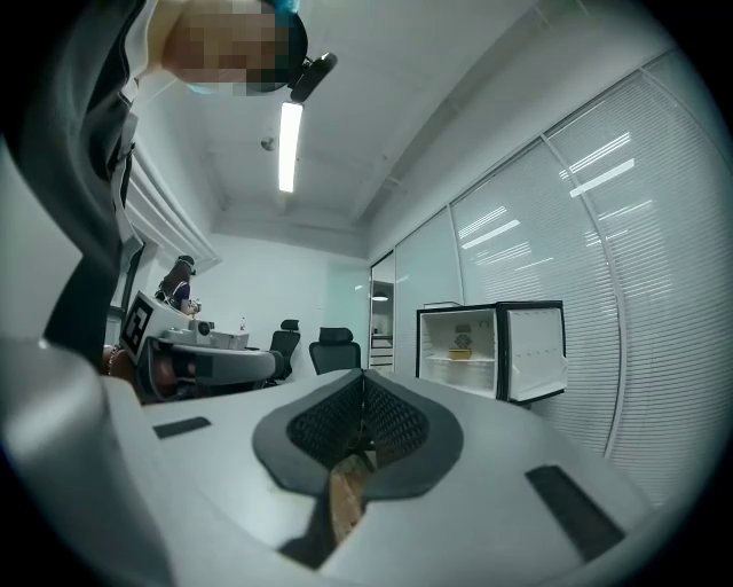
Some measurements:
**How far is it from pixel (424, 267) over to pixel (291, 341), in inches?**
81.9 inches or so.

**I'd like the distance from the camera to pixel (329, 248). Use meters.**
Pixel (329, 248) sits about 3.253 meters away.

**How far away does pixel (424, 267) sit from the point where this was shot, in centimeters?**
Roughly 193.8 centimeters.

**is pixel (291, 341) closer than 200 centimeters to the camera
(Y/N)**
N

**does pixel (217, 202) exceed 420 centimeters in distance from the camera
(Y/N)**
N

